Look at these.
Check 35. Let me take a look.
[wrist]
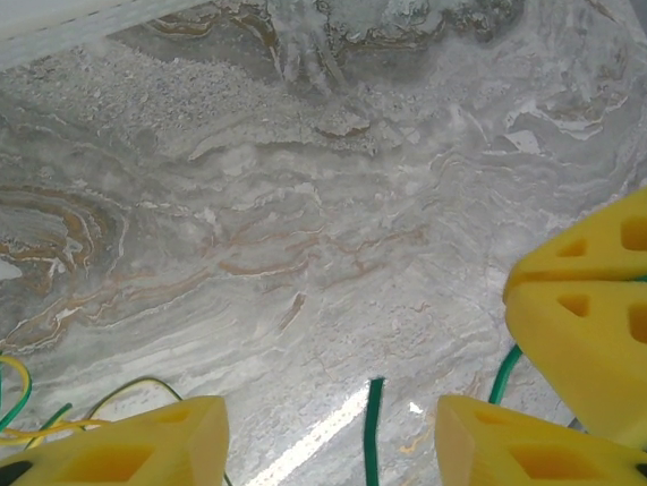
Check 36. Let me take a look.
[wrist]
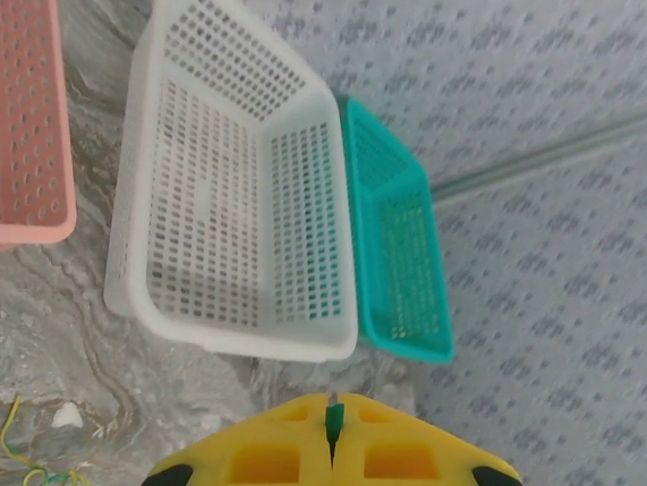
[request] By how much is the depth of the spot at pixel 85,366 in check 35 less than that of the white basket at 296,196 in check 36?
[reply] 34 cm
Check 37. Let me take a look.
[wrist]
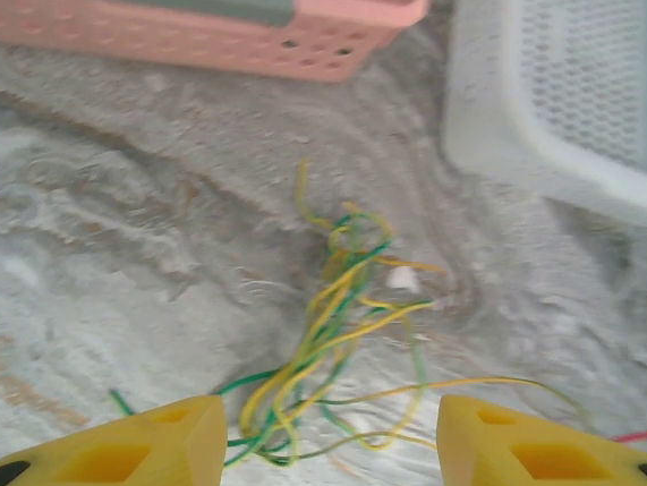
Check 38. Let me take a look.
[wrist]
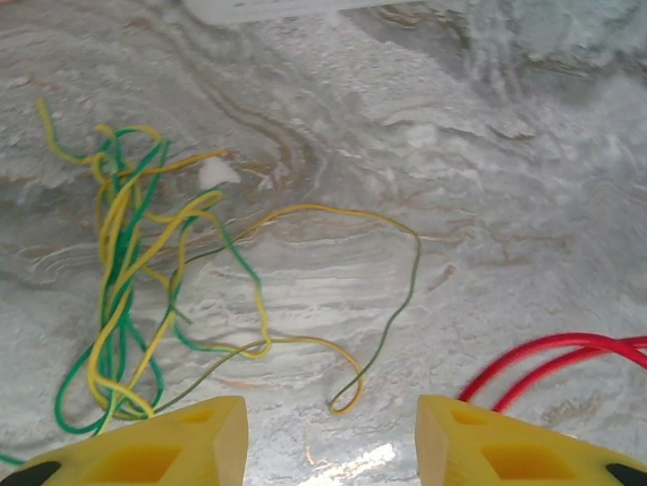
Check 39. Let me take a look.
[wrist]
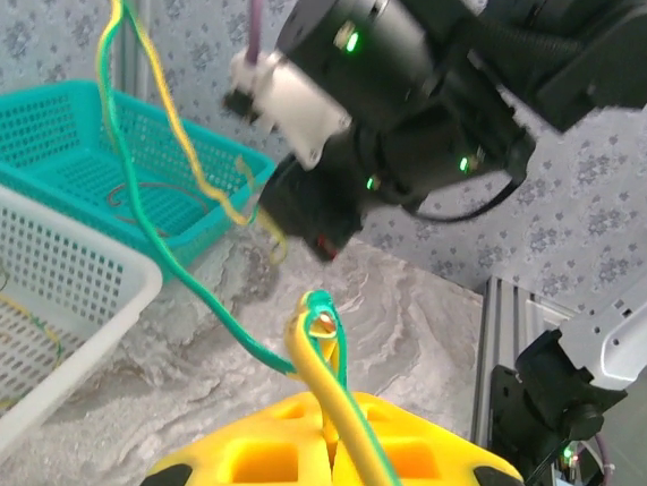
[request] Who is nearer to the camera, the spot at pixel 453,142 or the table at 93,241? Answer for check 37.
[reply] the table at 93,241
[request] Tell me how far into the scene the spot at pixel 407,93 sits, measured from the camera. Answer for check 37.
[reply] approx. 30 cm
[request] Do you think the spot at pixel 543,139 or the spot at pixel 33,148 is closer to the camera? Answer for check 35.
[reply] the spot at pixel 33,148
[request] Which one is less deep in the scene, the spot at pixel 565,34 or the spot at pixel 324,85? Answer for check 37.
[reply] the spot at pixel 324,85
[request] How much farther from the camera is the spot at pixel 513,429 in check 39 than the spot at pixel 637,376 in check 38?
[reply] 16 cm
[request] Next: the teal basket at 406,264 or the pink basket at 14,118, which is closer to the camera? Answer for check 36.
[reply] the pink basket
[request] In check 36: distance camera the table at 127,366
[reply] approx. 36 cm
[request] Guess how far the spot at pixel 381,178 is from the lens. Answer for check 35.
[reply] approx. 29 cm
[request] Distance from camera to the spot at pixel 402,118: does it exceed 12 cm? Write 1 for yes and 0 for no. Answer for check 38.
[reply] 1
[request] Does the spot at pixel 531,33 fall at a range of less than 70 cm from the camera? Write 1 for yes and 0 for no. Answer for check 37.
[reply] 1
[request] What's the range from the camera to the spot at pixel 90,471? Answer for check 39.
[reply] approx. 36 cm
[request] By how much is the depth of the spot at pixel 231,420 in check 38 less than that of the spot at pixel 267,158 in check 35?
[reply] 18 cm
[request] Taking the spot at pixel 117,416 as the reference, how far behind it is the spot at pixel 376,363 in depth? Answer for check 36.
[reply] approx. 35 cm
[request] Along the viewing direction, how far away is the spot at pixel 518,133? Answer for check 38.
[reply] approx. 31 cm
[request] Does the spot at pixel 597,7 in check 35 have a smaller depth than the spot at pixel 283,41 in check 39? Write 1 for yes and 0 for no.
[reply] 0
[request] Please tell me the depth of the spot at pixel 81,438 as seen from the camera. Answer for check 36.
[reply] approx. 32 cm
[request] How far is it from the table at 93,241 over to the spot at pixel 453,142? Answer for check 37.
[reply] approx. 21 cm
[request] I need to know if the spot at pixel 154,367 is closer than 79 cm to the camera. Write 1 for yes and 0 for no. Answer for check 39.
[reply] 1
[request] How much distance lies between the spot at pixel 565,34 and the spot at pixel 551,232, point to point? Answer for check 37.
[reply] approx. 16 cm
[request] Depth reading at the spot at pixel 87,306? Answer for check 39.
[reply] approx. 45 cm
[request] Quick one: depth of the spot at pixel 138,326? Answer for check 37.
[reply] approx. 22 cm
